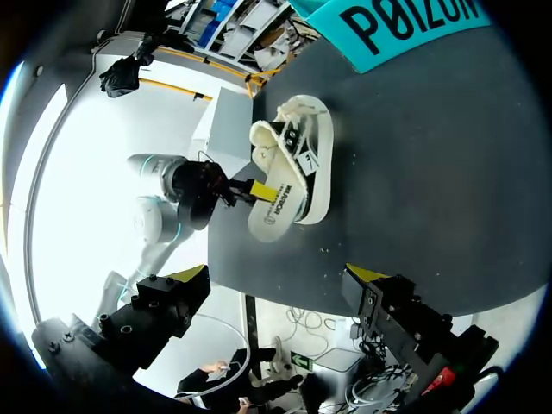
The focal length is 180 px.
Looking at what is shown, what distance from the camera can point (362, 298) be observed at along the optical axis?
0.076 metres

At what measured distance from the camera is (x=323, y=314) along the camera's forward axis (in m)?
1.048

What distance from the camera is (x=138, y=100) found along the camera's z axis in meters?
1.295

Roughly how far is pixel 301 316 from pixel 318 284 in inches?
45.86

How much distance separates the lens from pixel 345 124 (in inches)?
11.09

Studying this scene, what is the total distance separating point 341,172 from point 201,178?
226 millimetres

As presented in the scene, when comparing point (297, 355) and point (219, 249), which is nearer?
point (219, 249)

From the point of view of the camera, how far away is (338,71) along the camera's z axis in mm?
299

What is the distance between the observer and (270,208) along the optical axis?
10.80 inches

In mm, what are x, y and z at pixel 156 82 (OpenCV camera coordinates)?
(-1005, -1017, 1001)

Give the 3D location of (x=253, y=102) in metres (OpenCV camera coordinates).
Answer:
(-0.093, -0.392, 0.615)

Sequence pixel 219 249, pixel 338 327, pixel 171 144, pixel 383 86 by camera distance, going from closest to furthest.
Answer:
pixel 383 86 → pixel 219 249 → pixel 338 327 → pixel 171 144

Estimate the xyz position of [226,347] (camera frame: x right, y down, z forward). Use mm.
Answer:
(-532, 1486, 1414)

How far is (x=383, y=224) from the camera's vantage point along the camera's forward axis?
21.4 cm

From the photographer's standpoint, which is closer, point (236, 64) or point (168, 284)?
point (168, 284)

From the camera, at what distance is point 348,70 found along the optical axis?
27.9 centimetres

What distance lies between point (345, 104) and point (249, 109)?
41.9 centimetres

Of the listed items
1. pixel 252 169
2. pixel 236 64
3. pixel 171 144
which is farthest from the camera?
pixel 236 64

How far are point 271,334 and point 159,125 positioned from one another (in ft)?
7.669

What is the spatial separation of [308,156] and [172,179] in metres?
0.243

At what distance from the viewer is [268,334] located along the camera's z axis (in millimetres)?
1446

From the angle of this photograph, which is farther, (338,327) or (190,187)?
(338,327)

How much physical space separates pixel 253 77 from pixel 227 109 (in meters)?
1.718
